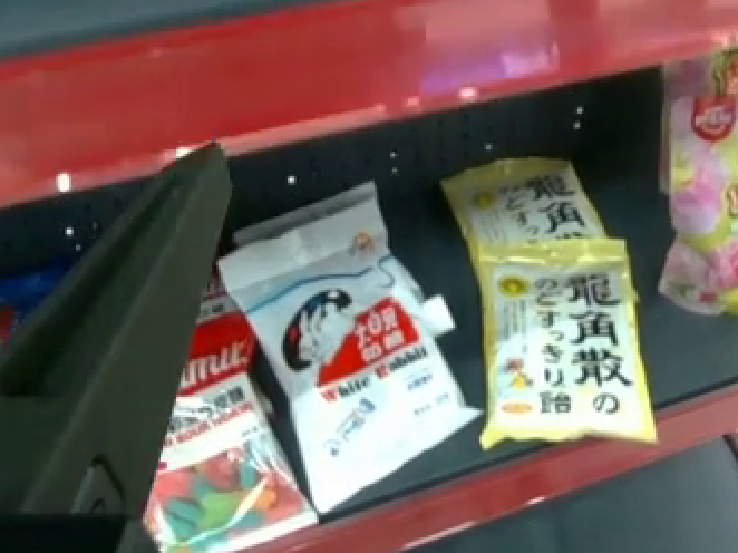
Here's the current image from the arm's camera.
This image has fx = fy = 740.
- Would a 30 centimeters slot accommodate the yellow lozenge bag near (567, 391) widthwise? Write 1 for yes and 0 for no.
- 1
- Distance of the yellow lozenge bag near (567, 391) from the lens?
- Approx. 56.1 centimeters.
